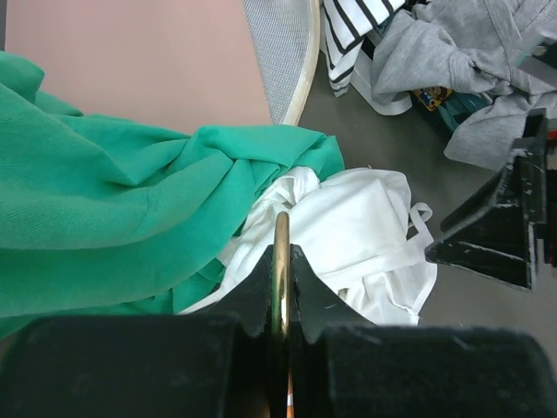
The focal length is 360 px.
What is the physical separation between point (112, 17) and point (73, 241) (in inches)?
12.44

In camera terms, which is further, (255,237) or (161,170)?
(255,237)

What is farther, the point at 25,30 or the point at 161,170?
the point at 25,30

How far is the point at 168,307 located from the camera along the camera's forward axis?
0.29m

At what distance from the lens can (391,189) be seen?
0.33 metres

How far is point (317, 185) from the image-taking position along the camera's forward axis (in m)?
0.31

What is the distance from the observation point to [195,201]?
227 millimetres

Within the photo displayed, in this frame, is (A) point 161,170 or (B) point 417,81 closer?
(A) point 161,170

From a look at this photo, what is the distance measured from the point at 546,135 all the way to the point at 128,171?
0.25 m

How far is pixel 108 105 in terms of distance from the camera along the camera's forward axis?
0.34 m

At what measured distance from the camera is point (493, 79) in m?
0.32

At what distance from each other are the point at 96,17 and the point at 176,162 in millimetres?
226

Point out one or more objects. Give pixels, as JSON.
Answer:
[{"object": "hanger", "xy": [280, 230]}]

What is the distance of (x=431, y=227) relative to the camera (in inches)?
14.66

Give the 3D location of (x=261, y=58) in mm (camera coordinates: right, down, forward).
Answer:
(-19, -167, 399)

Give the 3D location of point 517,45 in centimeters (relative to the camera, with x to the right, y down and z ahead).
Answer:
(21.2, -14.4, 31.2)

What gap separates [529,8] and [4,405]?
0.41 metres

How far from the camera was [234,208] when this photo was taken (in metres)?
0.26
